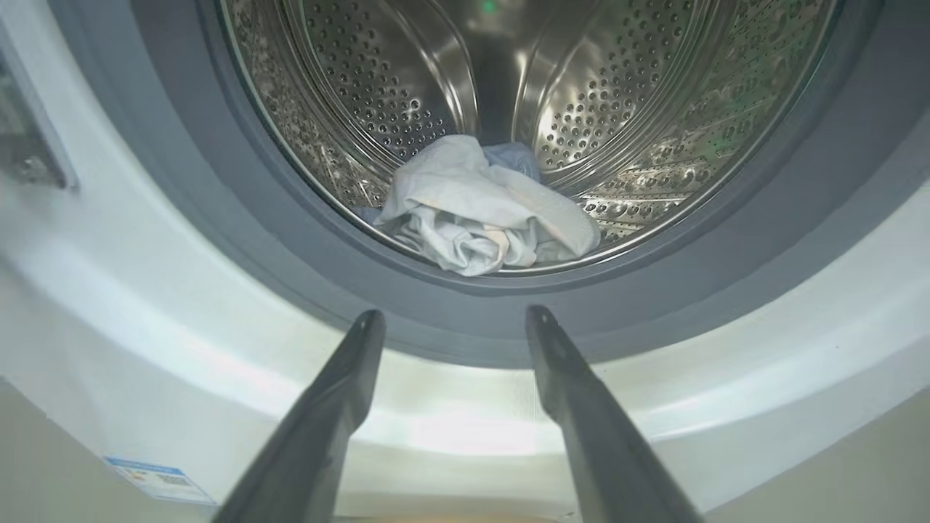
Q1. Quick one: is the white cloth under 4 inches wide? Format: JSON
A1. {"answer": false}

Q2. Depth of the white cloth from the viewer? Give it in inches. Format: JSON
A2. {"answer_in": 10.0}

